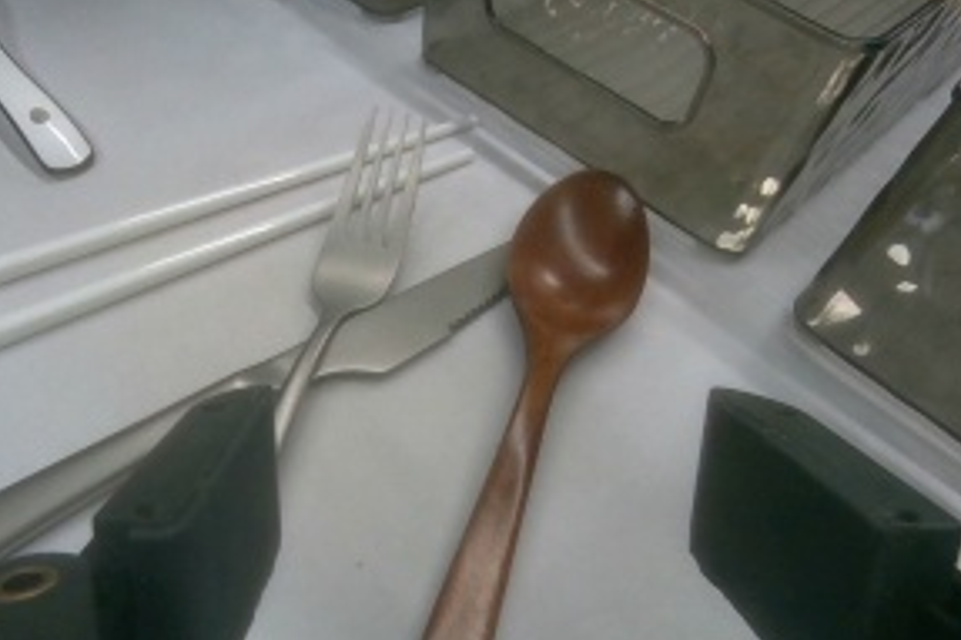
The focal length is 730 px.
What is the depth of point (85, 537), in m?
0.166
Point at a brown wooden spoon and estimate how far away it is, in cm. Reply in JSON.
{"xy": [577, 276], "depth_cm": 20.6}
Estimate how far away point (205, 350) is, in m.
0.200
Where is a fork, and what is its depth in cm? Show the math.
Location: (366, 242)
Edge pixels: (316, 272), (383, 295)
Span in pixels = sqrt((383 - 316)**2 + (295 - 272)**2) = 71 px
Actual span ~ 2.1 cm
Depth = focal length * actual span / span in pixels = 730 * 2.1 / 71 = 21.6 cm
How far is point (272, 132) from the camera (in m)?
0.257
